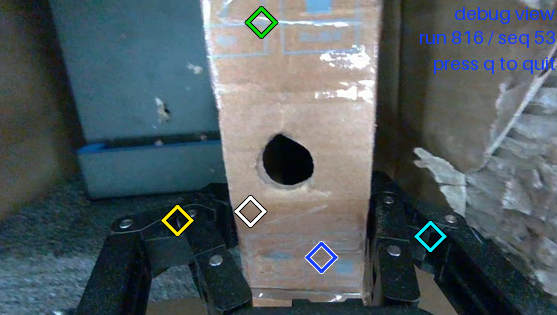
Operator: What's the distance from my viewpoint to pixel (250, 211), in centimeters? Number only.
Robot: 12.0
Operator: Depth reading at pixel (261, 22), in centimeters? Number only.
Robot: 9.5
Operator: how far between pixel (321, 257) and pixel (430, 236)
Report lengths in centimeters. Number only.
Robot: 4.1
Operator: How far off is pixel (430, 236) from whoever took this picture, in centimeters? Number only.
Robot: 10.9
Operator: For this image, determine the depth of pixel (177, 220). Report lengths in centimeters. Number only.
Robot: 11.2
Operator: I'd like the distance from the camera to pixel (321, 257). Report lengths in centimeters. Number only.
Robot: 12.3
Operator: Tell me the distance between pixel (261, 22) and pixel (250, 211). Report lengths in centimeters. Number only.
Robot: 6.6
